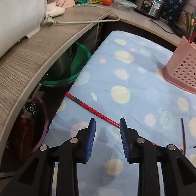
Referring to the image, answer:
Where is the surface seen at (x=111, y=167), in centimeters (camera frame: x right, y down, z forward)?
(2.2, 12.6, 15.7)

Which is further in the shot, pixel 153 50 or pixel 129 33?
pixel 129 33

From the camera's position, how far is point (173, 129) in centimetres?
19.9

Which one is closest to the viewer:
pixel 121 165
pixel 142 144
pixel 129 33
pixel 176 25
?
pixel 142 144

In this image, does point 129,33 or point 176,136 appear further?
point 129,33

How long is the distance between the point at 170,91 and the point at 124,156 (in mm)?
228

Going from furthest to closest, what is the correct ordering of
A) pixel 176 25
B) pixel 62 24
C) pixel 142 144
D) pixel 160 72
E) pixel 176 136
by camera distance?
pixel 176 25
pixel 160 72
pixel 62 24
pixel 176 136
pixel 142 144

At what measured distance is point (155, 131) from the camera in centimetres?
19.6

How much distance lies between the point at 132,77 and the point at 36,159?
265 millimetres

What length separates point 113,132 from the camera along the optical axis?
0.190m

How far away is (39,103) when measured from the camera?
0.396 metres

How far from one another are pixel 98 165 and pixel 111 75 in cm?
20.4

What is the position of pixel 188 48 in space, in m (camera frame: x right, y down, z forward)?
(0.224, -0.123, 0.162)

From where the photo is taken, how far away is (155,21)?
51.9 cm

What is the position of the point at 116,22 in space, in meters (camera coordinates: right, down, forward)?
(0.096, -0.436, 0.477)

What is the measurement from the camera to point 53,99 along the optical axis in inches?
19.11

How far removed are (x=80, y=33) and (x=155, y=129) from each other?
0.991ft

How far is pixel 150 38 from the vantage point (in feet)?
1.483

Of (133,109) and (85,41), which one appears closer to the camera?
(133,109)

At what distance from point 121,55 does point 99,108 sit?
0.639 feet

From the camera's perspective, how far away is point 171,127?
0.201 m

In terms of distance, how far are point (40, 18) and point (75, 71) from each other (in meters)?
0.387

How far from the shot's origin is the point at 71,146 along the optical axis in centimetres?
7.1
